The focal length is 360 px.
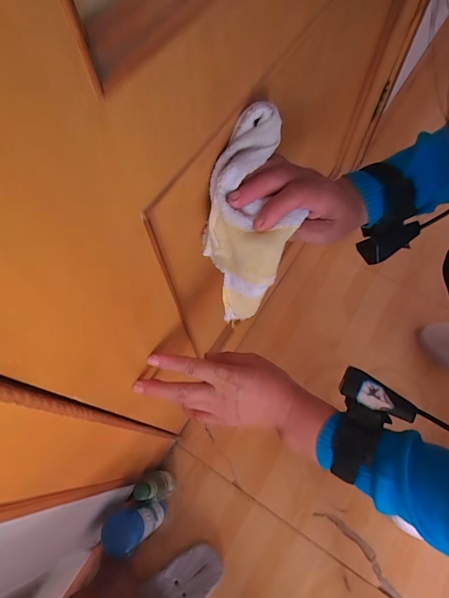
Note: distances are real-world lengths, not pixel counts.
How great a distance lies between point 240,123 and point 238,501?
704 millimetres

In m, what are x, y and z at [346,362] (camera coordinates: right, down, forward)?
(0.281, 0.147, 0.835)

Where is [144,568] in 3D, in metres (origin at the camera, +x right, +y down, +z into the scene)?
(-0.149, 0.503, 0.678)

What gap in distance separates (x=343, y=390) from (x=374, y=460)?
0.226 feet

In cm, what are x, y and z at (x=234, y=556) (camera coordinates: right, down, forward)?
(1.9, 49.4, 69.5)

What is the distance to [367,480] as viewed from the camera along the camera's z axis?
0.322m

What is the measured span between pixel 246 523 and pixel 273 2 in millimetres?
798

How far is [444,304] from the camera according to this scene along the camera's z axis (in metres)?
0.882

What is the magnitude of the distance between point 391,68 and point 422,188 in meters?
0.497

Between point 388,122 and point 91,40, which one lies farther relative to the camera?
point 388,122

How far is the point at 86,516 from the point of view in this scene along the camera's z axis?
497 millimetres

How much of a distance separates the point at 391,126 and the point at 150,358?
4.189ft

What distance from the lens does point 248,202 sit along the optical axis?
30.7cm

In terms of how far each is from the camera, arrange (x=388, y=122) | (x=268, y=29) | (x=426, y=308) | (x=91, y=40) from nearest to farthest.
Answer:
(x=91, y=40) < (x=268, y=29) < (x=426, y=308) < (x=388, y=122)

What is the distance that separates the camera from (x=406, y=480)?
11.70 inches

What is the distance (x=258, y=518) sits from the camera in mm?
722

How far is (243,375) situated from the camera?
1.216 feet

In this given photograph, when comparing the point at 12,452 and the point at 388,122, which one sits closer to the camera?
the point at 12,452

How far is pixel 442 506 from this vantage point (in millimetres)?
279

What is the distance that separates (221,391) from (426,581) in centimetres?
66.7

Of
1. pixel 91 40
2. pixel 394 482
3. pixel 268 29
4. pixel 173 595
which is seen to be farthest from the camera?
pixel 173 595

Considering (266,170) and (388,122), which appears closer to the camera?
(266,170)

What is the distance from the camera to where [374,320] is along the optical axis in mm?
882
